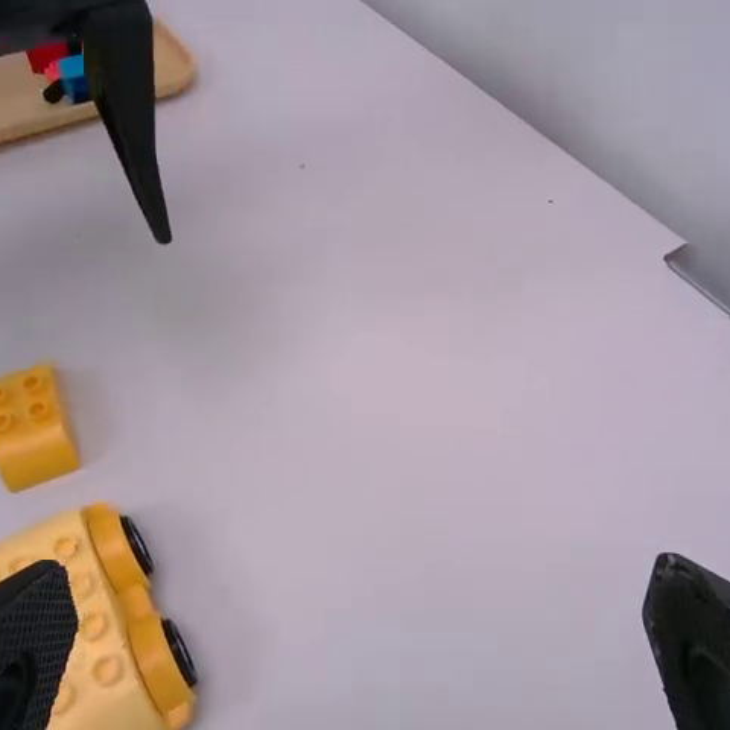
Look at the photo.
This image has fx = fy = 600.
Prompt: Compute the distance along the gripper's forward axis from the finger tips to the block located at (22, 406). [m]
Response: Roughly 0.169 m.

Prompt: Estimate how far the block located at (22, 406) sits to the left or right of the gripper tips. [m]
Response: 0.155 m to the left.

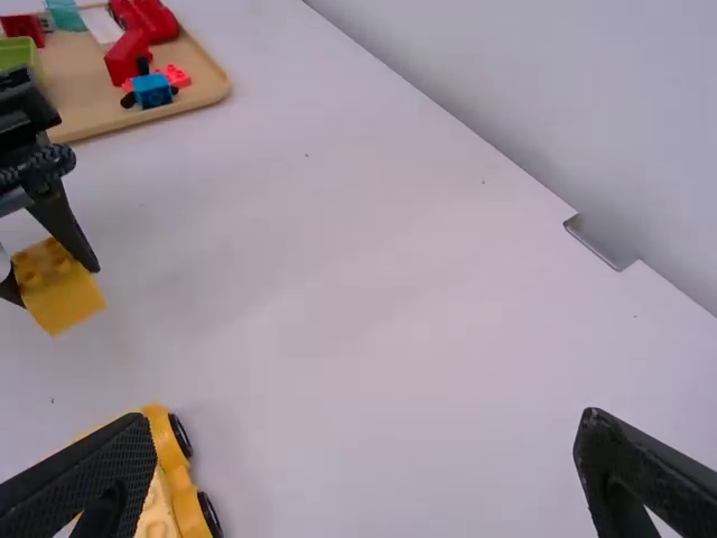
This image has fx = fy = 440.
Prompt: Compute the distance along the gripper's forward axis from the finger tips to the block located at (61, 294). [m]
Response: Roughly 0.131 m.

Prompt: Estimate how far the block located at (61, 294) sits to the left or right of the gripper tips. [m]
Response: 0.159 m to the left.

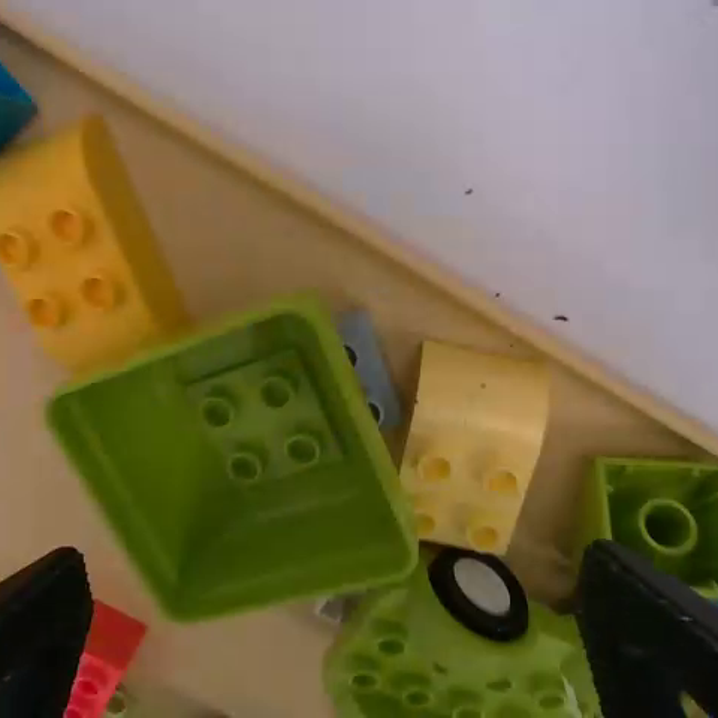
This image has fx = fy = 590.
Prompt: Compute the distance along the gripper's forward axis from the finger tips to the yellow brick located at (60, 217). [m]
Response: Roughly 0.067 m.

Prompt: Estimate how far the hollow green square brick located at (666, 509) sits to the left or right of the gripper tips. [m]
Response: 0.083 m to the right.

